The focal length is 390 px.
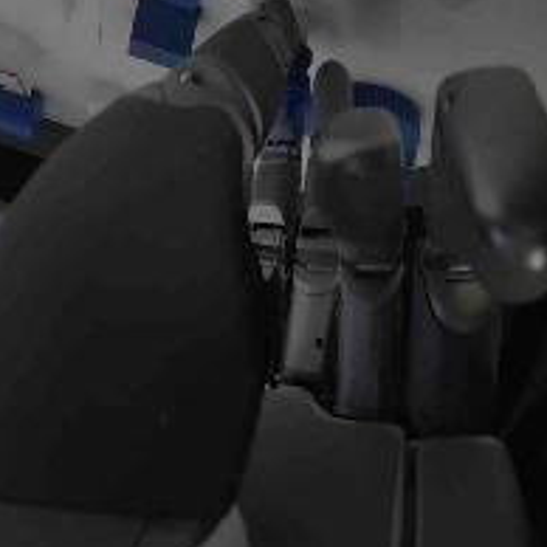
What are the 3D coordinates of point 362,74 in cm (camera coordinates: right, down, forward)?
(4.0, -6.6, 15.3)

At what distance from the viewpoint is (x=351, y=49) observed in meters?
0.137

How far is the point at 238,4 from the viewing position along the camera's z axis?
4.27 inches

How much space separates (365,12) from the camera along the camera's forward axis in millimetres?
115

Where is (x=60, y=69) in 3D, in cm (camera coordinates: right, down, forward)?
(-13.2, -9.9, 19.8)

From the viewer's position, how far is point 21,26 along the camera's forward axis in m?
0.150

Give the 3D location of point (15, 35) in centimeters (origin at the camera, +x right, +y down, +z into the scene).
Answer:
(-13.9, -9.9, 15.7)

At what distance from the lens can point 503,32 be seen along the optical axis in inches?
4.23

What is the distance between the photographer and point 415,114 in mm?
165

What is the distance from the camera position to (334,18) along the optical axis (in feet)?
0.396

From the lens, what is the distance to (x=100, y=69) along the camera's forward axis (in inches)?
7.46

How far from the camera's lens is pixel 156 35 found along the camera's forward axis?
0.350 ft
